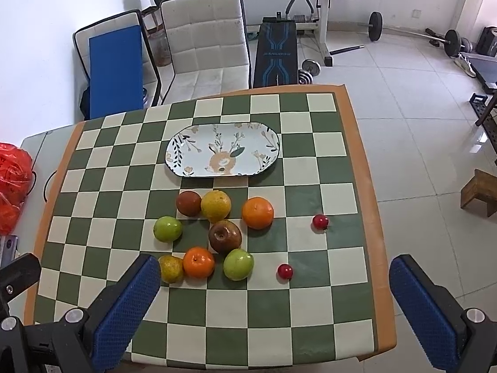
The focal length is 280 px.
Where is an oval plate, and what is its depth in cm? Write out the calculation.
Position in the image: (226, 149)
Edge pixels: (166, 152), (279, 147)
Span in the image = √((279 − 166)² + (152 − 147)²) = 113 px
Real span ≈ 28.5 cm
Distance from the camera = focal length × real span ÷ span in the image = 280 × 28.5 ÷ 113 = 70.6 cm
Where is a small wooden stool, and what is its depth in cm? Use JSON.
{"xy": [485, 187], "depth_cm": 118.2}
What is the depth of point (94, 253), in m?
0.535
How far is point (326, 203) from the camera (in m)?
0.597
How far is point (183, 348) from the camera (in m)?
0.437
